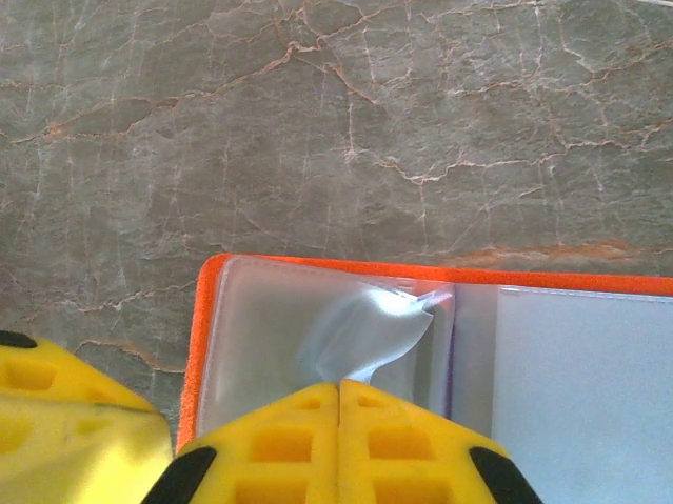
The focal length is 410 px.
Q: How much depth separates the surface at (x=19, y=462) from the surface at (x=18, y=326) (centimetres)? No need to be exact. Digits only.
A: 11
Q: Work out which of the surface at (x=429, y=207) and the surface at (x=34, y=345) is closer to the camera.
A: surface at (x=34, y=345)
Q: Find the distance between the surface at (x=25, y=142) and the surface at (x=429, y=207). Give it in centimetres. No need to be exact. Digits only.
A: 20
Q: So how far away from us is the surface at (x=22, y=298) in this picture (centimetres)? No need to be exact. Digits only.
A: 18
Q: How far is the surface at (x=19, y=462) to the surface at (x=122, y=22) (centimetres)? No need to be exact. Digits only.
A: 20
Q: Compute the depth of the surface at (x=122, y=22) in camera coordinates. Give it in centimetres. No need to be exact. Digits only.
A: 19
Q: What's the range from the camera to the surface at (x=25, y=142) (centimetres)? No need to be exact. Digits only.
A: 20
